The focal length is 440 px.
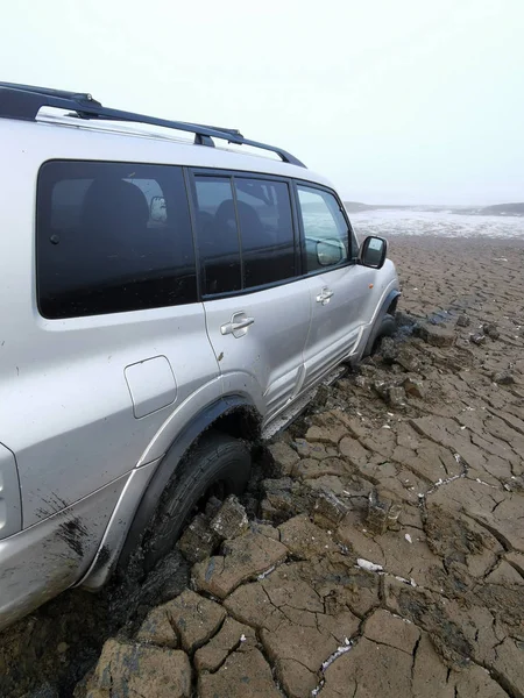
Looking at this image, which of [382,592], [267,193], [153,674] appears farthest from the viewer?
[267,193]

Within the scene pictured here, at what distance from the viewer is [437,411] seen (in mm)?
3551

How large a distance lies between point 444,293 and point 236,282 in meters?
6.27

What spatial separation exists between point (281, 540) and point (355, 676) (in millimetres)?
623

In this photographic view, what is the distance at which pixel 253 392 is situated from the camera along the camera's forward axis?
2.28 m

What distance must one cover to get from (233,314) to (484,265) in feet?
32.0

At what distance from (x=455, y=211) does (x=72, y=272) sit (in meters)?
30.3

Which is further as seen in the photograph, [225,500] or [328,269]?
[328,269]

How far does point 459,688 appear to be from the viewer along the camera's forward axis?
1.56 meters

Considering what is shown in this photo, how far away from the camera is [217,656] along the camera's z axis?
157cm

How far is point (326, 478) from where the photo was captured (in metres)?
2.66

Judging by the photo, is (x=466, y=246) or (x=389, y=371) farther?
(x=466, y=246)

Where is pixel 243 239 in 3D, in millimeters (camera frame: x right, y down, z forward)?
(-92, -563, 2275)

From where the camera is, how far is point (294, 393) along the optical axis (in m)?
2.96

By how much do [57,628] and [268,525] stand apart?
0.99m

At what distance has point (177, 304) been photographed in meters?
1.78

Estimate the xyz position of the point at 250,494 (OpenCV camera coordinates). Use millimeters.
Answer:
(-62, 818, 2488)

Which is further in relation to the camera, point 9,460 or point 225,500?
point 225,500

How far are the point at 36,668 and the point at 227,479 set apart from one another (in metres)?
1.04

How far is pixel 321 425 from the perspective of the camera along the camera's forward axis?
3.16 meters

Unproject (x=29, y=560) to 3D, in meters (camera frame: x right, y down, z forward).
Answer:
(-0.67, 0.61, 1.29)

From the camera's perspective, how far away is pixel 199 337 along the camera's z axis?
1.85m

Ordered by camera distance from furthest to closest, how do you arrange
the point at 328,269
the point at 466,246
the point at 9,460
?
the point at 466,246 → the point at 328,269 → the point at 9,460
